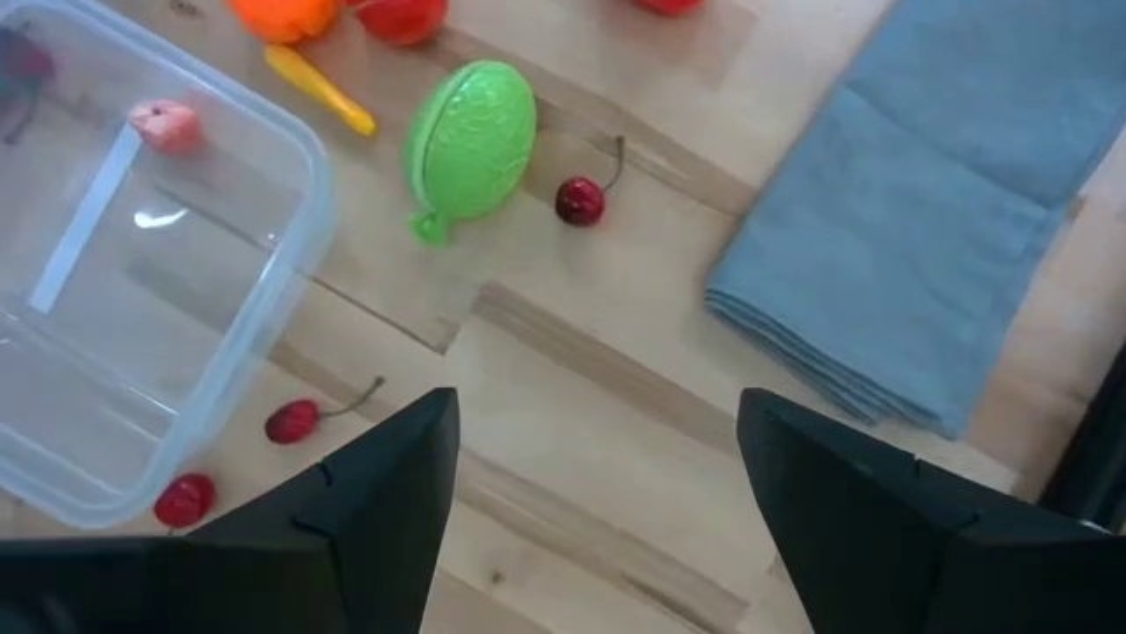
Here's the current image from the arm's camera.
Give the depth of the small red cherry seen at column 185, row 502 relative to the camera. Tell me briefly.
The camera is 255 millimeters from the small red cherry seen at column 185, row 502.
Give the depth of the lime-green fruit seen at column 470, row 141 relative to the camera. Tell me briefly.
The camera is 235 millimeters from the lime-green fruit seen at column 470, row 141.
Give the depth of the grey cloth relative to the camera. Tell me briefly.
The camera is 266 millimeters from the grey cloth.
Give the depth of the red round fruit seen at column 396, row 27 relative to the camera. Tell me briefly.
The camera is 250 millimeters from the red round fruit seen at column 396, row 27.
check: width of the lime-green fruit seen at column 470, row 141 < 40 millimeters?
No.
